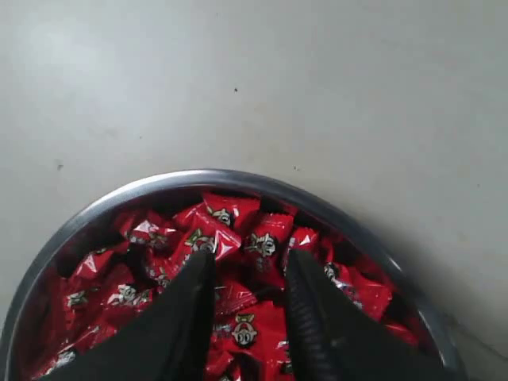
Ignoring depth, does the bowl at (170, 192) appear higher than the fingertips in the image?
yes
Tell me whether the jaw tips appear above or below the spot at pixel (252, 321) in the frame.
above
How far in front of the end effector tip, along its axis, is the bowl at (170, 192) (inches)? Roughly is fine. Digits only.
3
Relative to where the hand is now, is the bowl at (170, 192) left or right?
left
